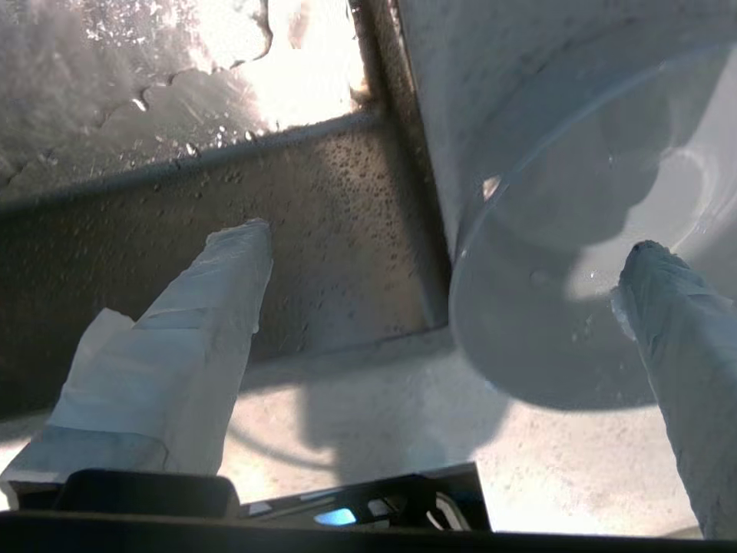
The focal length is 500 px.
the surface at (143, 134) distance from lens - 38.0 cm
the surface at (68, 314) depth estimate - 31.2 cm
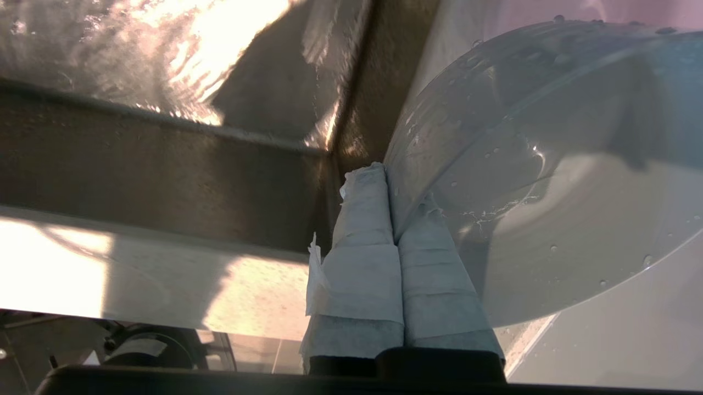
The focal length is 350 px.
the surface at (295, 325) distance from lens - 35.8 cm
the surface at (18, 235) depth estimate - 28.7 cm
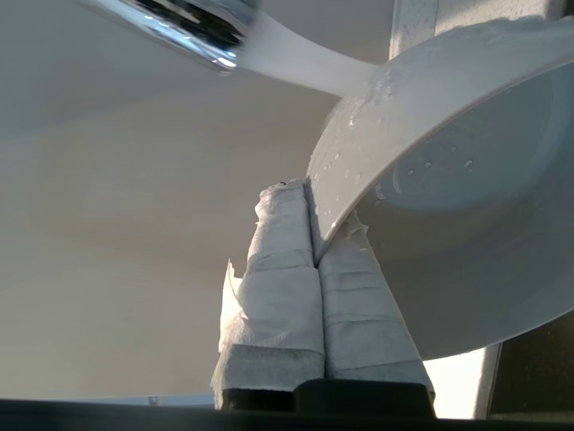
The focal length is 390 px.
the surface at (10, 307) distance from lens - 44.1 cm
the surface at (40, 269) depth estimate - 43.7 cm
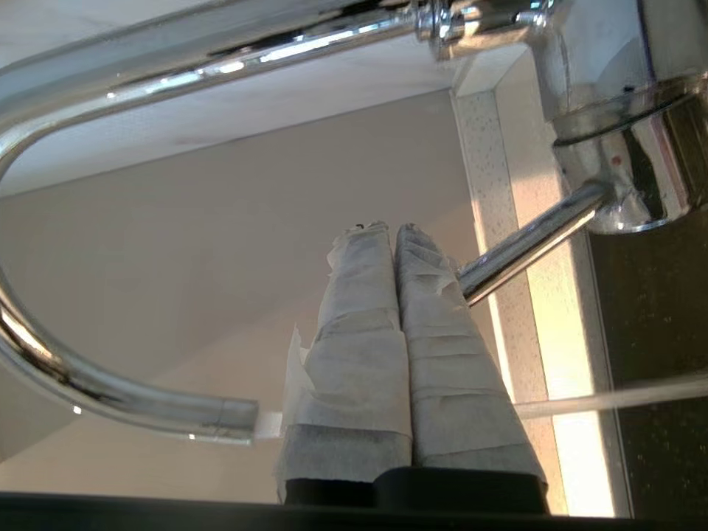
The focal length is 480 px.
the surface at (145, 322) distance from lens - 61.6 cm
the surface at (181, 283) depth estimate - 60.5 cm
